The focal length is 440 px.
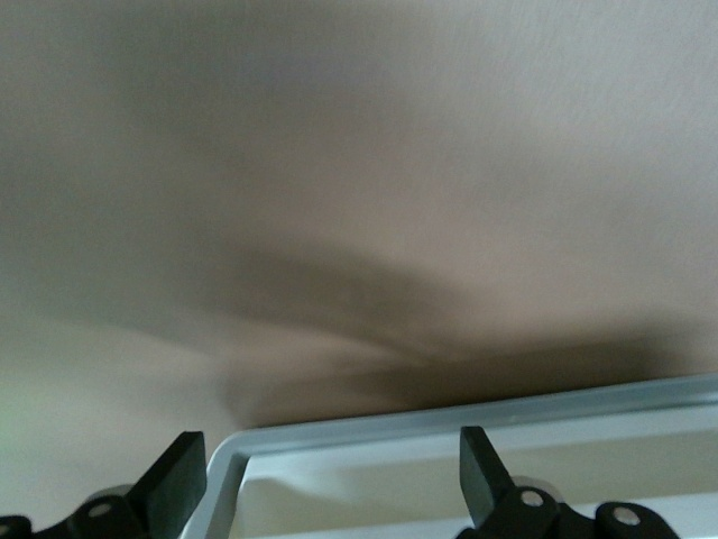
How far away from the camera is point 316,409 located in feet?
0.76

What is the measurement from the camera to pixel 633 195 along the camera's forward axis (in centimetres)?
15.5

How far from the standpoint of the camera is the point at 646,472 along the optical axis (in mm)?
194

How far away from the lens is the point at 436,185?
15.7 cm

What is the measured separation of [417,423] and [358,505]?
2.02 inches

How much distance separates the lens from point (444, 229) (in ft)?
0.55

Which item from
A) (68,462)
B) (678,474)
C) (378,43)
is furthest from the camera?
(68,462)

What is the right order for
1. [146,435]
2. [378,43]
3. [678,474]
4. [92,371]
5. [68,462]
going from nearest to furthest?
1. [378,43]
2. [678,474]
3. [92,371]
4. [146,435]
5. [68,462]

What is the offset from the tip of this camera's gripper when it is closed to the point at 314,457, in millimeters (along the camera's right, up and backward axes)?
(-13, -28, -49)

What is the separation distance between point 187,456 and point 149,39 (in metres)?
0.13

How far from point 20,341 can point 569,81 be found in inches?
10.49

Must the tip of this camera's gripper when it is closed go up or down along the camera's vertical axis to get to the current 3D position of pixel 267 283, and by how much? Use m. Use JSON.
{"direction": "up", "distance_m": 0.058}

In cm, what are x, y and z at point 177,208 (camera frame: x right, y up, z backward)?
(-7.2, 2.6, -16.8)

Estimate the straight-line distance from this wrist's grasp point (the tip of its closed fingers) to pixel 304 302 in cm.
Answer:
5.9

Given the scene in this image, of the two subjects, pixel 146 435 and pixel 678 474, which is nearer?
pixel 678 474

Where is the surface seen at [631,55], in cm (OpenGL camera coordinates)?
(8.1, 6.6, -13.0)

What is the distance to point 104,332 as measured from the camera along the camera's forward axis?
0.685 ft

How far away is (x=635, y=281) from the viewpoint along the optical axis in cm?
17.5

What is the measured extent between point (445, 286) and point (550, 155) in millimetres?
64

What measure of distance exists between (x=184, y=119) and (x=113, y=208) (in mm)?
50

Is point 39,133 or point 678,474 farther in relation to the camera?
point 678,474

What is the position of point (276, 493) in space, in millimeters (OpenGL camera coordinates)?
(-43, -109, -215)

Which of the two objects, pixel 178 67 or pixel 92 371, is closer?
pixel 178 67

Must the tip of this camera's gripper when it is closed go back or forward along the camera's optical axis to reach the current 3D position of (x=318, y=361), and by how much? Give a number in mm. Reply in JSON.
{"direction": "forward", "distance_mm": 47}

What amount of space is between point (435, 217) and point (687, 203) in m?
0.09

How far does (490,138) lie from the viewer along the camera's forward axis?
147mm

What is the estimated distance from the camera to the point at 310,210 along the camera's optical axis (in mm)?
166
